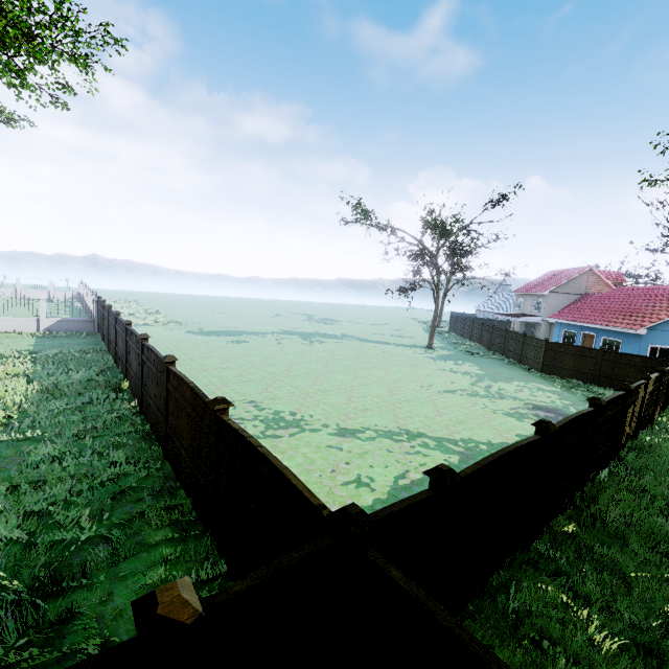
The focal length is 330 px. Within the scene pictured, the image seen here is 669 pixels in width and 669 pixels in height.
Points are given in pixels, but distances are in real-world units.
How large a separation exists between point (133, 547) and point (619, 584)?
7914 mm

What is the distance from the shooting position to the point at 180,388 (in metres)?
7.15

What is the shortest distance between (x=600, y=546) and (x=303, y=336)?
25963mm

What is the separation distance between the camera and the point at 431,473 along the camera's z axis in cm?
381

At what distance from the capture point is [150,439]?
29.8 ft

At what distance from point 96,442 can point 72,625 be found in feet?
16.8

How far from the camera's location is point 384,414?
12.6 m

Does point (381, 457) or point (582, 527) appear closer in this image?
point (582, 527)

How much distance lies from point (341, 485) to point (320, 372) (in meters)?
10.4

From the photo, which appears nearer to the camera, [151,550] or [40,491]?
[151,550]

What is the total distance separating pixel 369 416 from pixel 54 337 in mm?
20468

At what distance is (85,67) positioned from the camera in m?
25.5

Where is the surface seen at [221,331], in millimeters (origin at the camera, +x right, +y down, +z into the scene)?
(-9822, -226, 28969)

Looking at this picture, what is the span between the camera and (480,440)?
11.0 m

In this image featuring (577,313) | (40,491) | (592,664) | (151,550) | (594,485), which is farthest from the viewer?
(577,313)

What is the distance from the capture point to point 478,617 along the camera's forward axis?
476cm

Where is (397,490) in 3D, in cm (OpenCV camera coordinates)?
(147, 362, 775)

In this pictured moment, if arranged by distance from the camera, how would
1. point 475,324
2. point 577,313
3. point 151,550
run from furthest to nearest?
point 475,324
point 577,313
point 151,550

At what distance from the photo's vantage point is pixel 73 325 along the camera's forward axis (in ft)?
74.4

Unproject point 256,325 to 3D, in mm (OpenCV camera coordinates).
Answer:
(-8621, -984, 37031)

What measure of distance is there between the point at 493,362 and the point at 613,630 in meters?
23.6

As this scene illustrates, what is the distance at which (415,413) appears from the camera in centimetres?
1304

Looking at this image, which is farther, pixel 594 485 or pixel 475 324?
pixel 475 324
